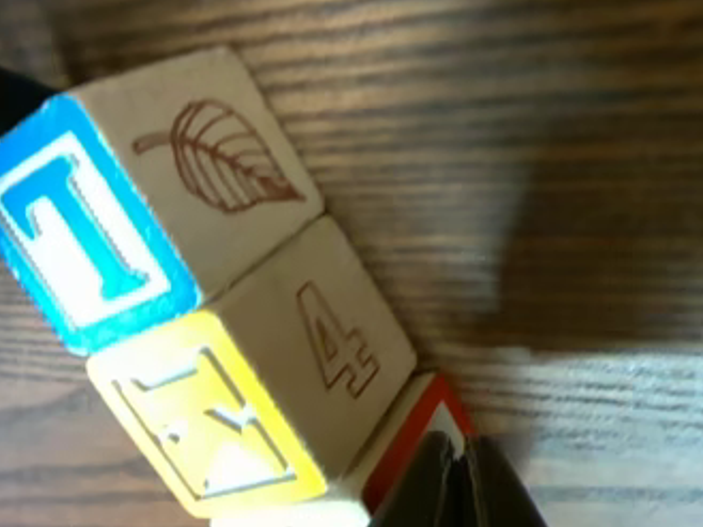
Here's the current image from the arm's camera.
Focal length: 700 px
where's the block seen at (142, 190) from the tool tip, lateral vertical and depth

3.7 centimeters left; 4.0 centimeters up; 0.5 centimeters forward

